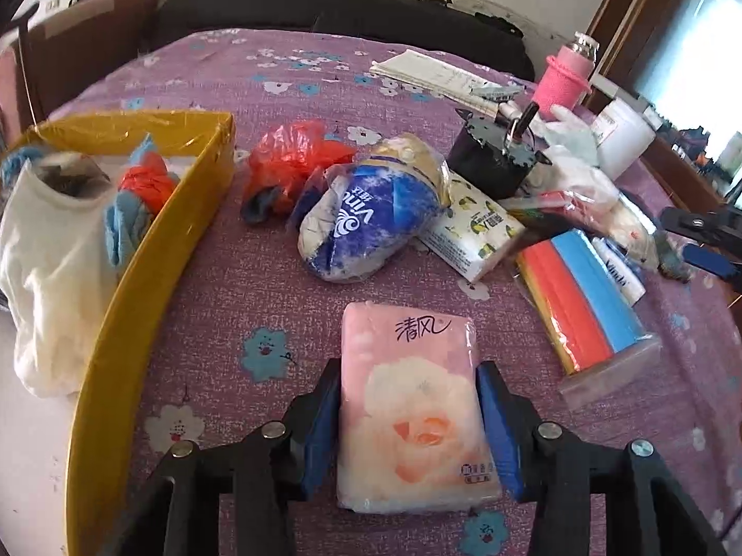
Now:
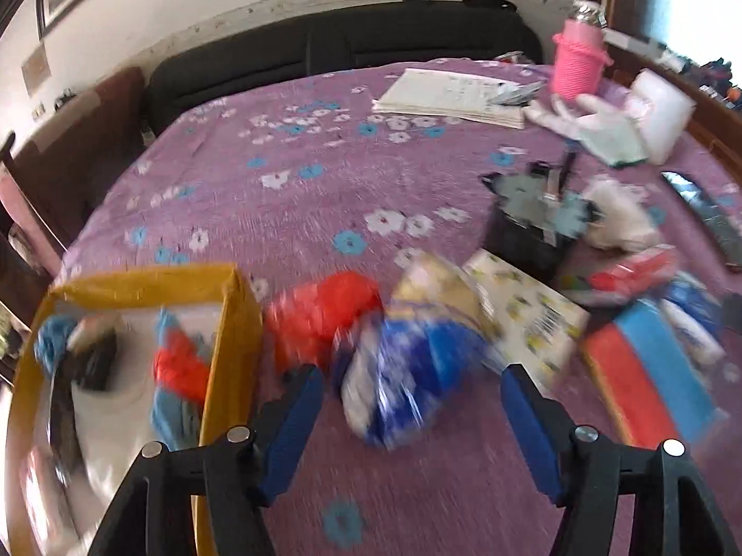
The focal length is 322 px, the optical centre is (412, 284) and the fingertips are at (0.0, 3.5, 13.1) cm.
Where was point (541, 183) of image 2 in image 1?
[504, 131]
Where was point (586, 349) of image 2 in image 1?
[519, 253]
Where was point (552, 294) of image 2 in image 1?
[498, 206]
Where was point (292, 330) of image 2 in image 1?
[275, 160]
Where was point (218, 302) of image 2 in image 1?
[196, 153]
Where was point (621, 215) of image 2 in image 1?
[569, 169]
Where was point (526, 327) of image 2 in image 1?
[472, 216]
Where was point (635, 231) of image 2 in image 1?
[578, 181]
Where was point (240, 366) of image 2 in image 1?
[201, 206]
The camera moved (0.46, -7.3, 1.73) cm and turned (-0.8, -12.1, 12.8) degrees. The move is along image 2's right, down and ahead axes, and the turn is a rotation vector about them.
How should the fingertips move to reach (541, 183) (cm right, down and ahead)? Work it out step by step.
Same point in image 1: (504, 131)
Lens distortion: too large to triangulate
Estimated depth ≈ 17.6 cm
Right of the camera ≈ 7.8 cm
Down from the camera ≈ -6.1 cm
From the fingertips = (right, down, depth) − fingertips = (7.8, -6.1, 17.6) − (0.0, 3.5, 13.1) = (7.8, -9.6, 4.5) cm
Between the fingers? no
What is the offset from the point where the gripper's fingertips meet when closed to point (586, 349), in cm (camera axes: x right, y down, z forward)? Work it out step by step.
Same point in image 1: (519, 253)
Lens distortion: too large to triangulate
Estimated depth ≈ 15.2 cm
Right of the camera ≈ 9.3 cm
Down from the camera ≈ 3.5 cm
From the fingertips = (right, down, depth) − fingertips = (9.3, 3.5, 15.2) − (0.0, 3.5, 13.1) = (9.3, 0.0, 2.1) cm
Between the fingers? no
